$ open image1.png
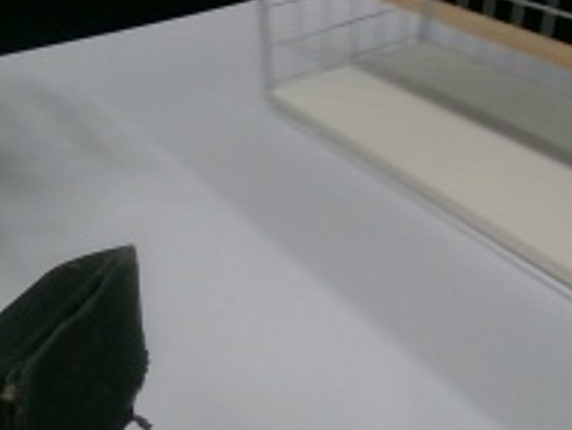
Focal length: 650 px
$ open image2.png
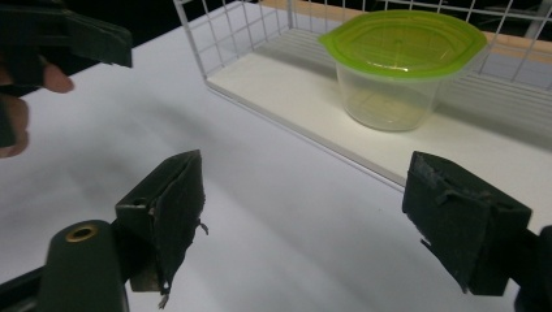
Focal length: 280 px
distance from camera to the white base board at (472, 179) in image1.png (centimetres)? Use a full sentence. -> By my estimate, the white base board at (472, 179) in image1.png is 35.6 centimeters from the camera.
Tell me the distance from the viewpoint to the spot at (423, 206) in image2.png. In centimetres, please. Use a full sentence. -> The spot at (423, 206) in image2.png appears at a camera distance of 7.7 centimeters.
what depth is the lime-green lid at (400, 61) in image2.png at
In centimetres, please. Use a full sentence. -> The distance between the lens and the lime-green lid at (400, 61) in image2.png is 19.8 centimeters.
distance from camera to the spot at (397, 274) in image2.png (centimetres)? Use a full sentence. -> The estimated depth of the spot at (397, 274) in image2.png from the camera is 16.7 centimeters.
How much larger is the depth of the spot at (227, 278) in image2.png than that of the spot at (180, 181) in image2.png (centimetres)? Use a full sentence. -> Measured from the camera, the spot at (227, 278) in image2.png sits behind the spot at (180, 181) in image2.png by 10.0 centimeters.
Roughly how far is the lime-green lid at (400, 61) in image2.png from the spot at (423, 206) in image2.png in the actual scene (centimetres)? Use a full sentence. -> The lime-green lid at (400, 61) in image2.png and the spot at (423, 206) in image2.png are 15.2 centimeters apart.
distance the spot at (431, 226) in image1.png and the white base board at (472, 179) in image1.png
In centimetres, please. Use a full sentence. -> The straight-line distance between the spot at (431, 226) in image1.png and the white base board at (472, 179) in image1.png is 3.8 centimeters.
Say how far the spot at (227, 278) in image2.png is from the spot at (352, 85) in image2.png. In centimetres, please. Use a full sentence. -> The spot at (227, 278) in image2.png and the spot at (352, 85) in image2.png are 16.2 centimeters apart.
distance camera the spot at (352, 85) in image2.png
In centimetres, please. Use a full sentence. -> The spot at (352, 85) in image2.png is at a depth of 21.2 centimeters.
